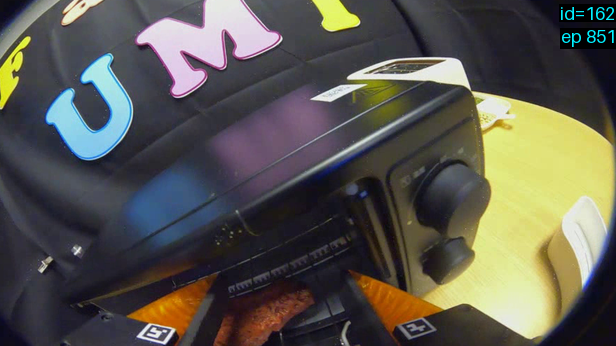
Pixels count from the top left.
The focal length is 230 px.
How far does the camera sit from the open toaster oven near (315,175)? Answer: That's 3.0 in.
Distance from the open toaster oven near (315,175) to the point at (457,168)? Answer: Roughly 2.7 in in a straight line.
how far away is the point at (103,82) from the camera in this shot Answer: I'd estimate 16.5 in.
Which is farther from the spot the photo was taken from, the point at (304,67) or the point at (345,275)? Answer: Looks like the point at (304,67).
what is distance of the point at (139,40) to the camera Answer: That's 16.5 in.
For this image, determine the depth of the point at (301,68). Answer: Roughly 24.1 in.
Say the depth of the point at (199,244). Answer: 2.9 in.
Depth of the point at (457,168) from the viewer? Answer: About 3.5 in from the camera.
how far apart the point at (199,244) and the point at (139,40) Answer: roughly 29.1 in
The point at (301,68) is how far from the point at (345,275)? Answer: Close to 25.2 in.
